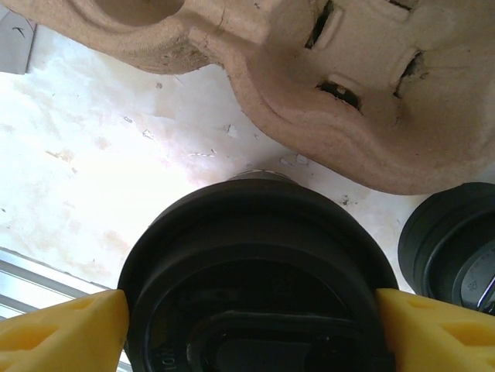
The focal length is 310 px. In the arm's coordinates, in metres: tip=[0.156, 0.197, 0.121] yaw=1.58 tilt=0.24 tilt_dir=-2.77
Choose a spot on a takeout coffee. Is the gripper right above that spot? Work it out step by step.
Takeout coffee: pixel (255, 279)
Where the gripper would land: (249, 304)
Error right in the image ≈ 0.002 m
Error up in the image ≈ 0.013 m
Image right, in the arm's axes = (cos(yaw), sin(yaw)) = (cos(1.58), sin(1.58)) = (-0.009, 1.000)
Image up, in the arm's axes = (-sin(yaw), cos(yaw)) = (-1.000, -0.009)
Move = error right * image right + error up * image up = 0.002 * (-0.009, 1.000) + 0.013 * (-1.000, -0.009) = (-0.013, 0.002) m
New position = tip + move = (0.156, 0.197) + (-0.013, 0.002) = (0.143, 0.199) m
Distance to move = sqrt((-0.013)^2 + 0.002^2) = 0.013 m
Lined up (within 0.02 m)? 0.013 < 0.02, so yes
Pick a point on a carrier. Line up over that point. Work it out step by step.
Carrier: pixel (348, 94)
Where the gripper would land: (249, 304)
Error right in the image ≈ 0.040 m
Error up in the image ≈ 0.067 m
Image right, in the arm's axes = (cos(yaw), sin(yaw)) = (cos(1.58), sin(1.58)) = (-0.009, 1.000)
Image up, in the arm's axes = (-sin(yaw), cos(yaw)) = (-1.000, -0.009)
Move = error right * image right + error up * image up = 0.040 * (-0.009, 1.000) + 0.067 * (-1.000, -0.009) = (-0.067, 0.039) m
New position = tip + move = (0.156, 0.197) + (-0.067, 0.039) = (0.089, 0.236) m
Distance to move = sqrt((-0.067)^2 + 0.039^2) = 0.078 m
Already lined up (within 0.02 m)? 0.078 >= 0.02, so no
